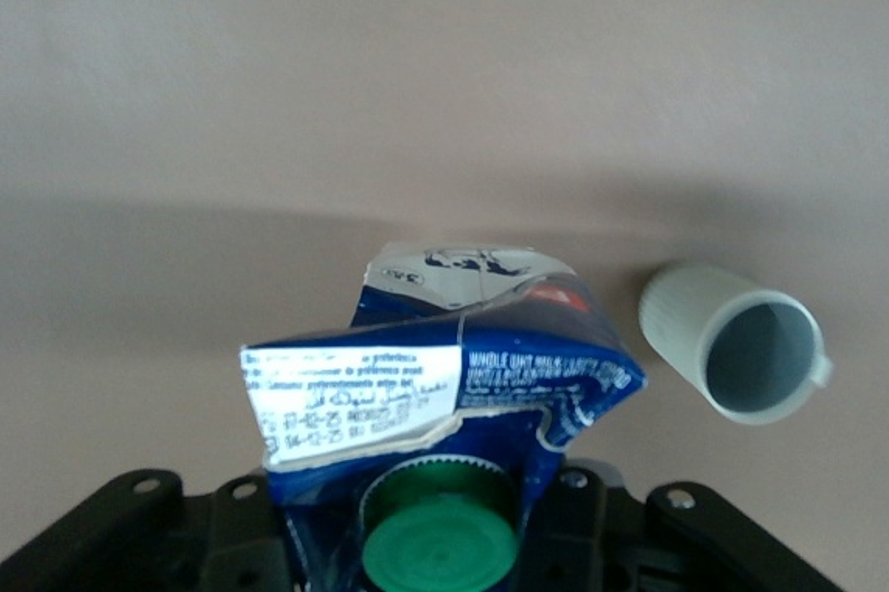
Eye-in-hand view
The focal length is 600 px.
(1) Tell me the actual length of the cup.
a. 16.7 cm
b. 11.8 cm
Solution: b.
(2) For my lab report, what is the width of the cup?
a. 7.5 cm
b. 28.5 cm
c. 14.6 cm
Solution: a.
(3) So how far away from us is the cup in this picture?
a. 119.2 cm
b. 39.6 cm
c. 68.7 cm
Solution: b.
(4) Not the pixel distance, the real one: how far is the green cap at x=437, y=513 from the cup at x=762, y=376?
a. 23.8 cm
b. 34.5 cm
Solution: b.
